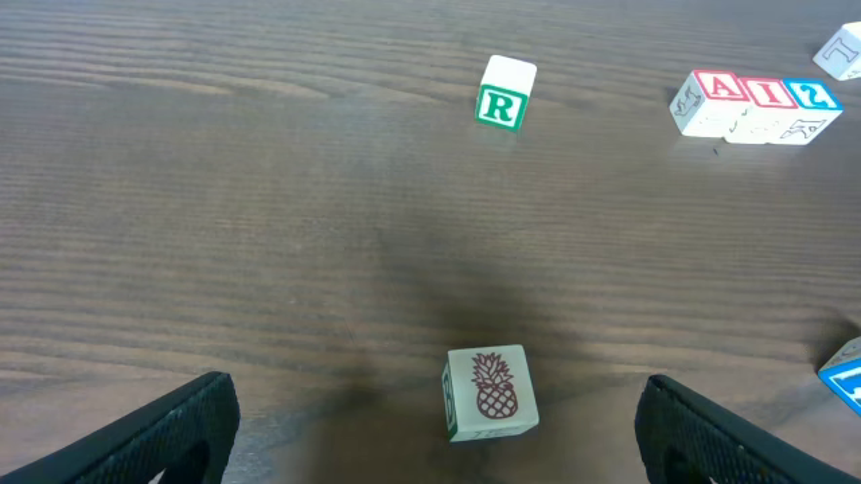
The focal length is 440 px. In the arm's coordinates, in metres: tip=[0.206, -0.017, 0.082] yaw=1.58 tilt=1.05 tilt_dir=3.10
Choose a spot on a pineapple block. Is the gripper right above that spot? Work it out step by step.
Pineapple block: at (491, 409)
Where the gripper would land: (411, 458)
Gap right in the picture ≈ 0.027 m
Gap up in the picture ≈ 0.013 m
Picture right, in the arm's axes = (cos(yaw), sin(yaw)) = (cos(1.58), sin(1.58)) = (-0.009, 1.000)
Picture up, in the arm's axes = (-sin(yaw), cos(yaw)) = (-1.000, -0.009)
Move = gap right · picture right + gap up · picture up = 0.027 · (-0.009, 1.000) + 0.013 · (-1.000, -0.009) = (-0.013, 0.027) m
Goal = tip + move = (0.206, -0.017) + (-0.013, 0.027) = (0.193, 0.010) m
Distance to move = √((-0.013)² + 0.027²) = 0.030 m
Lined up (within 0.02 m)? 0.030 ≥ 0.02, so no
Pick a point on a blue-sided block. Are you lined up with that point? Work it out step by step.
Blue-sided block: at (821, 108)
Where the gripper would land: (411, 458)
Gap right in the picture ≈ 0.246 m
Gap up in the picture ≈ 0.196 m
Picture right, in the arm's axes = (cos(yaw), sin(yaw)) = (cos(1.58), sin(1.58)) = (-0.009, 1.000)
Picture up, in the arm's axes = (-sin(yaw), cos(yaw)) = (-1.000, -0.009)
Move = gap right · picture right + gap up · picture up = 0.246 · (-0.009, 1.000) + 0.196 · (-1.000, -0.009) = (-0.198, 0.244) m
Goal = tip + move = (0.206, -0.017) + (-0.198, 0.244) = (0.008, 0.227) m
Distance to move = √((-0.198)² + 0.244²) = 0.314 m
Lined up (within 0.02 m)? 0.314 ≥ 0.02, so no
